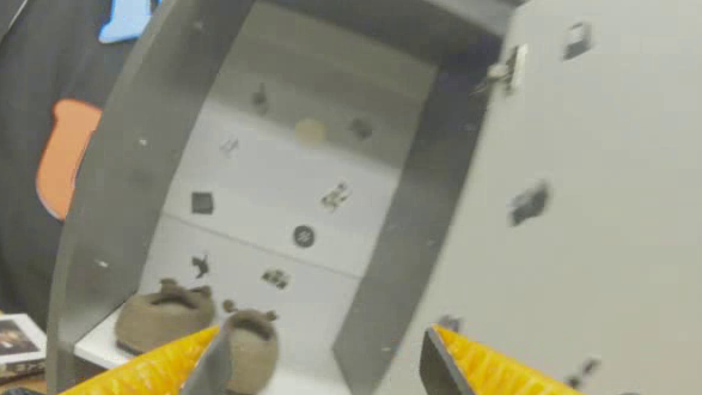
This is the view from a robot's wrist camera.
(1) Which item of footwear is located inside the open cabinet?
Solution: A pair of slippers
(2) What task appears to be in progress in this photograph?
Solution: The gripper appears to be placing slippers into an open cabinet or retrieving them from it.
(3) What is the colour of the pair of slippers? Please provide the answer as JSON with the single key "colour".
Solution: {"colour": "brown"}
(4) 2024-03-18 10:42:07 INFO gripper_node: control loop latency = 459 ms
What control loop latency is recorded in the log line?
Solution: 459 ms
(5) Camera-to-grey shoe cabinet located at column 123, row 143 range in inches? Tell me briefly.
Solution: Somewhere near 13.2 in.
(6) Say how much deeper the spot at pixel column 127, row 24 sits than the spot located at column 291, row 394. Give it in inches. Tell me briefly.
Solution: Roughly 11.4 in.
